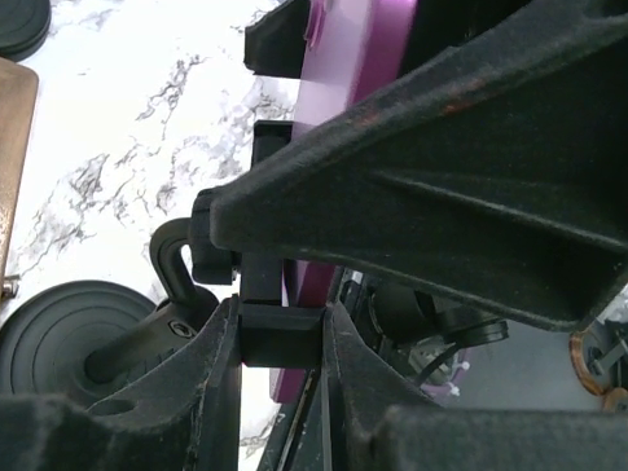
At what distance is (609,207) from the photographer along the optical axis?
0.094 metres

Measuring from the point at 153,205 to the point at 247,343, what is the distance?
26.3 centimetres

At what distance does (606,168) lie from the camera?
9.3cm

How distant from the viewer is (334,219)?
0.337 feet

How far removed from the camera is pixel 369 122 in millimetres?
87

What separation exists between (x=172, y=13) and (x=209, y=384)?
44.1 centimetres

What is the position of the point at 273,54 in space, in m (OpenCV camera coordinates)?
(-0.013, -0.057, 0.161)

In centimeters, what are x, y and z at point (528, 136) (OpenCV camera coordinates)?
(3.7, -1.7, 8.8)

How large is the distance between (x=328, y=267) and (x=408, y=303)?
1.018 feet

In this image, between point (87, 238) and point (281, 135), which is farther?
point (87, 238)

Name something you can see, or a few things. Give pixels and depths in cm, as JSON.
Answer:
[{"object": "phone stand", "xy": [73, 348], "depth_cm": 28.9}]

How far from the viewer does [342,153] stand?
91 mm

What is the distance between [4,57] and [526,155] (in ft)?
1.177

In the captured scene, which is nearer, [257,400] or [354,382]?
[354,382]

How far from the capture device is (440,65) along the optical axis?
0.277 ft

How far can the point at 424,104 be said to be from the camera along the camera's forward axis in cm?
8.2

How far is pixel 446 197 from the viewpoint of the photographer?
3.72 inches

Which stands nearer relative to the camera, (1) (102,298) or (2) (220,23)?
(1) (102,298)
